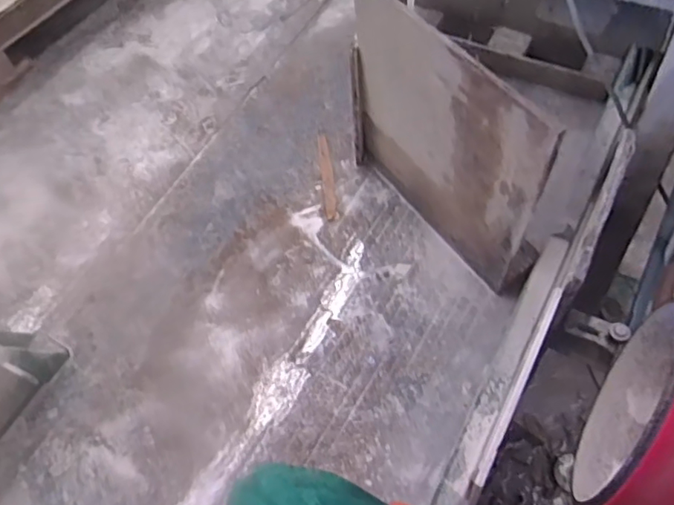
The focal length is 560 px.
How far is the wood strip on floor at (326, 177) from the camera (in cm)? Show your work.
Endpoints: (323, 135), (332, 221)
Actual size ≈ 25.8 cm
Size in pixels = sqrt((332 - 323)^2 + (221 - 135)^2) = 86 px
Distance = focal length * actual size / size in pixels = 560 * 25.8 / 86 = 168.0 cm
